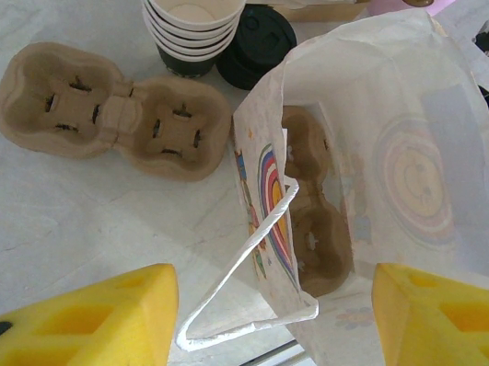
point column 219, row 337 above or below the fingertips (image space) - Below
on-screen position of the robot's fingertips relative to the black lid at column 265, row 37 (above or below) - Below
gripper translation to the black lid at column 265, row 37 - Left 0.7 cm, up 0.4 cm, forward 35.6 cm
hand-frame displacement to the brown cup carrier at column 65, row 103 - Left 21.9 cm, down 5.4 cm, forward 29.5 cm
